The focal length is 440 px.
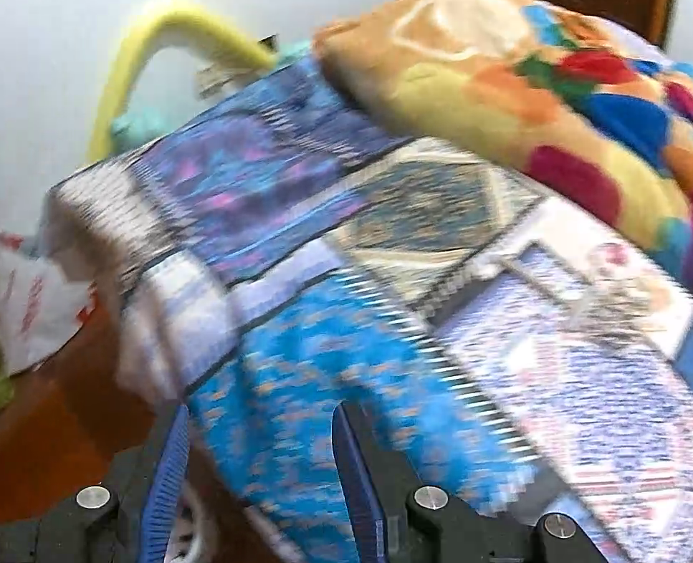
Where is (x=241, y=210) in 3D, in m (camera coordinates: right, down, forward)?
(-0.104, -0.073, 0.433)

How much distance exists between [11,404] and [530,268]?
1.056m

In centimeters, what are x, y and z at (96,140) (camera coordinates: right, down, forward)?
(-64.6, -39.0, 100.0)

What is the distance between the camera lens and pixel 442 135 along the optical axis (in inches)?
22.73

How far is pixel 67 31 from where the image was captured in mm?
787

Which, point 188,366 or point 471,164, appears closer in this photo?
point 188,366

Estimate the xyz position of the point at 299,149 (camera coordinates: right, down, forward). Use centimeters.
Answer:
(-5.3, -16.1, 52.2)

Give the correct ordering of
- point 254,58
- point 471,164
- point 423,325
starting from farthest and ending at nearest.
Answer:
point 254,58 → point 471,164 → point 423,325

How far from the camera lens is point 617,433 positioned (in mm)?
302

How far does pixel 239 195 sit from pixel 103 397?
642mm

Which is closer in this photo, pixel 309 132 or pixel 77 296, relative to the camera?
pixel 309 132

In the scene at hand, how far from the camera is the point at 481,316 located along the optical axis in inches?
14.82

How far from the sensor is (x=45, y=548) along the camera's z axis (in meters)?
0.050

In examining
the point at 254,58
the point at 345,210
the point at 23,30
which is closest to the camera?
the point at 345,210

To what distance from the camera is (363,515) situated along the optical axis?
3.17 inches

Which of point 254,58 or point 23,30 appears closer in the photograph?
point 23,30

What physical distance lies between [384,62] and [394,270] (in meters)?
0.398

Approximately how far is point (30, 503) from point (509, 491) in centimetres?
88.3

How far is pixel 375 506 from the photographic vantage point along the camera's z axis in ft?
0.252

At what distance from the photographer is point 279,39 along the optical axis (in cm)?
131.3

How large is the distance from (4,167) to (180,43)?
587 millimetres

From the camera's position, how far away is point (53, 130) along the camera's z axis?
35.52 inches

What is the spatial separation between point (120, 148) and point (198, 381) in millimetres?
746
